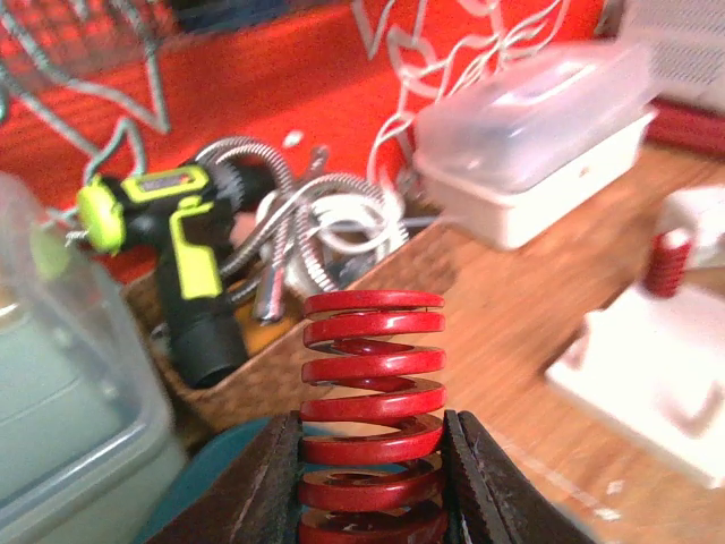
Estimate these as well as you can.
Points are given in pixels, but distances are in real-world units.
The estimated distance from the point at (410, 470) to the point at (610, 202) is 536 millimeters.
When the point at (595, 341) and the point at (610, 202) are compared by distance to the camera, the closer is the point at (595, 341).
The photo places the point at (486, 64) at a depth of 587 millimeters.
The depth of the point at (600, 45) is 518 millimeters.
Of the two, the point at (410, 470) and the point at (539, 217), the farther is the point at (539, 217).
